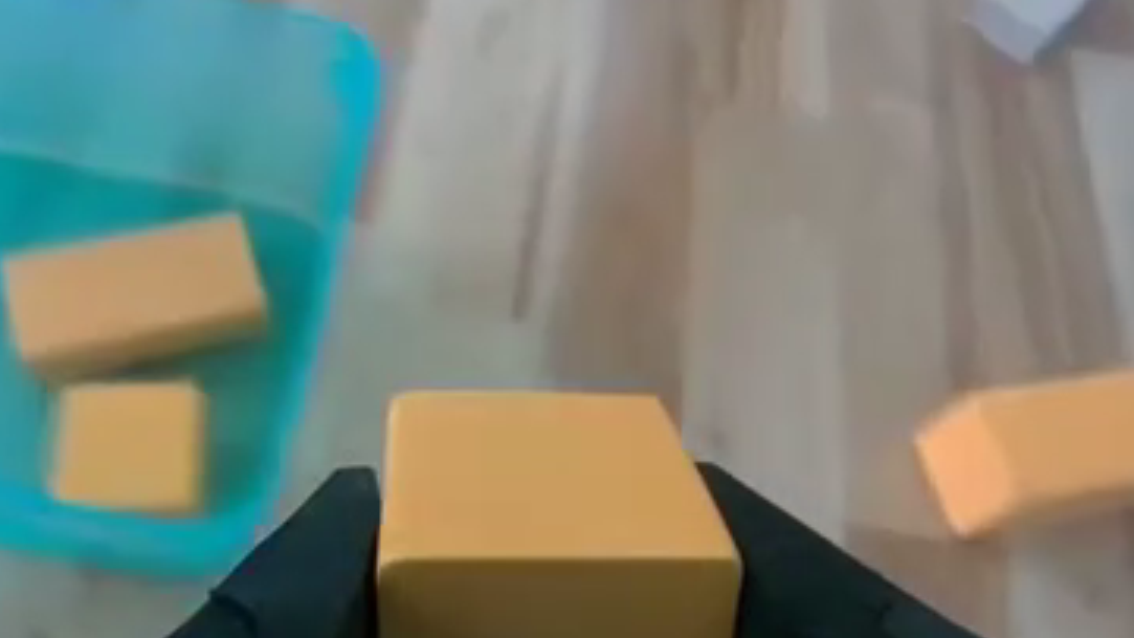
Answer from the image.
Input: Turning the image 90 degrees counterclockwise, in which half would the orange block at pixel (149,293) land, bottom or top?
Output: bottom
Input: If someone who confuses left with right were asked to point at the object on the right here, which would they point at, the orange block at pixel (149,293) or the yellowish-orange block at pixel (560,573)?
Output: the orange block
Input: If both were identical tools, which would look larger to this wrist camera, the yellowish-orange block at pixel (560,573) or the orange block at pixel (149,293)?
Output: the yellowish-orange block
